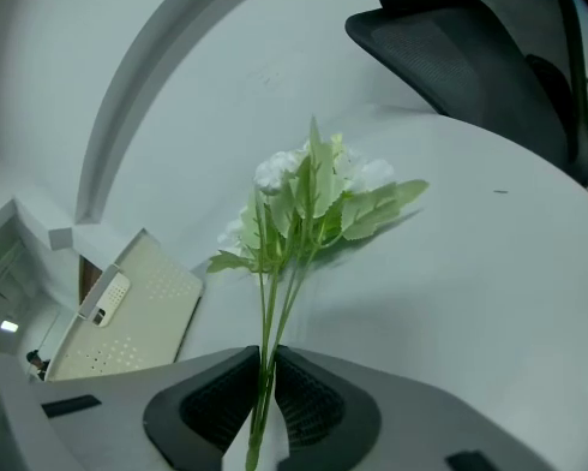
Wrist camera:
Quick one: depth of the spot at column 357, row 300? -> I'd estimate 0.123 m.
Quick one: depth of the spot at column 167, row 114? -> I'd estimate 0.635 m.
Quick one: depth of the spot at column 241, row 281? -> I'd estimate 0.226 m.
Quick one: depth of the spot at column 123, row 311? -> I'd estimate 0.148 m.
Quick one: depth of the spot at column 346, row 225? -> I'd estimate 0.141 m.
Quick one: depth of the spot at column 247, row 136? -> I'd estimate 0.736 m.
